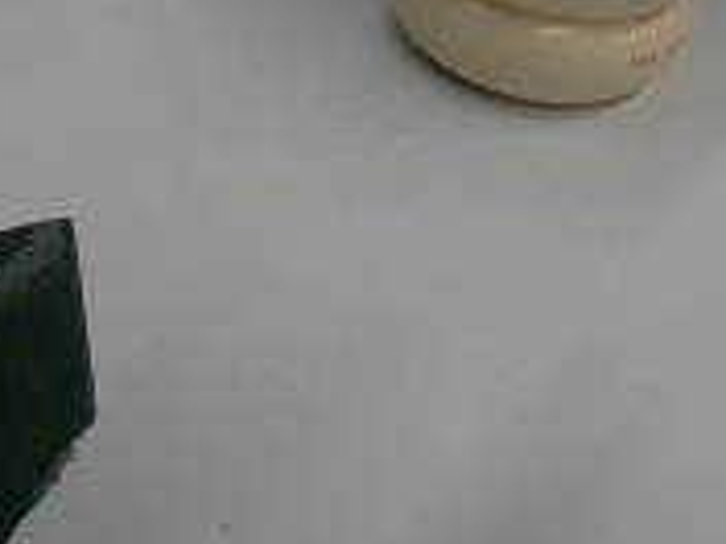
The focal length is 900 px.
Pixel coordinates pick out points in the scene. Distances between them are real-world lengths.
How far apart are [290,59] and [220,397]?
0.131 metres

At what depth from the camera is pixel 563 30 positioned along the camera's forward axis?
0.857 ft

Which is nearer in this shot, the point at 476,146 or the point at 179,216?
the point at 179,216

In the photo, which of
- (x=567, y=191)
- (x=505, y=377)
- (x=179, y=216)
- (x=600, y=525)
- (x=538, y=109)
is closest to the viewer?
(x=600, y=525)

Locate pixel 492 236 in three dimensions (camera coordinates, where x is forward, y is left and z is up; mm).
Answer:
(246, -36, 10)

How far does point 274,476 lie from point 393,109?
0.131m

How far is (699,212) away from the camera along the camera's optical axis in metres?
0.262

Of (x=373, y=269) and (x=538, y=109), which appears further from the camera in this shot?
(x=538, y=109)

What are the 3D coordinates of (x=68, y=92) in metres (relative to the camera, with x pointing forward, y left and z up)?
(0.270, 0.087, 0.054)

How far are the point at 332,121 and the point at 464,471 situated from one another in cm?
12.2

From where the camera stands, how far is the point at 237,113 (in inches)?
10.68

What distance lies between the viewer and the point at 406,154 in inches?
10.47

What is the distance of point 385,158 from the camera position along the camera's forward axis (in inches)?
10.39

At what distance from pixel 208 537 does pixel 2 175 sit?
0.119 meters

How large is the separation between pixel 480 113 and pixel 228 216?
0.299 feet

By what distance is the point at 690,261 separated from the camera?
0.247 m

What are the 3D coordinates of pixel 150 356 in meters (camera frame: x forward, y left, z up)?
(0.210, 0.047, -0.019)

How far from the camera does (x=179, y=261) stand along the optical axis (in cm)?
23.0

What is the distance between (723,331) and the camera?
231 mm

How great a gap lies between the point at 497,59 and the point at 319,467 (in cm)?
14.0

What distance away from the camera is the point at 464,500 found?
0.632ft

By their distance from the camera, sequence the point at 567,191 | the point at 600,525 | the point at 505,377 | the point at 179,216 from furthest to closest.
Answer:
1. the point at 567,191
2. the point at 179,216
3. the point at 505,377
4. the point at 600,525

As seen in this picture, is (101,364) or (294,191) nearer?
(101,364)
